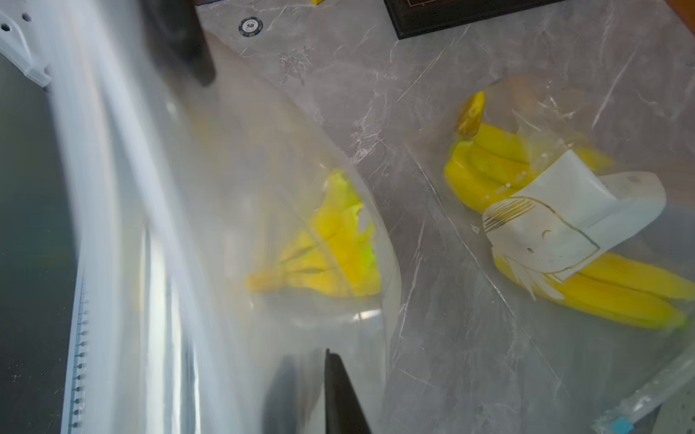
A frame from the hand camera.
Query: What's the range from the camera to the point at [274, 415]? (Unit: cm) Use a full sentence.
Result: The point at [274, 415] is at a depth of 7.3 centimeters.
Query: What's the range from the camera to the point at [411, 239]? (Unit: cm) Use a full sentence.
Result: The point at [411, 239] is at a depth of 35.7 centimeters.
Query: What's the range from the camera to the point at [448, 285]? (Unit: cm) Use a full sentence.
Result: The point at [448, 285] is at a depth of 34.2 centimeters.
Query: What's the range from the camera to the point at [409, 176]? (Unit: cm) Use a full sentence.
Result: The point at [409, 176] is at a depth of 38.1 centimeters.
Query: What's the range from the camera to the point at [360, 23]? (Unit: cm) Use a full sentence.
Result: The point at [360, 23] is at a depth of 46.2 centimeters.
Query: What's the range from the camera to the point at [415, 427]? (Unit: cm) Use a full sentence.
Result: The point at [415, 427] is at a depth of 30.2 centimeters.
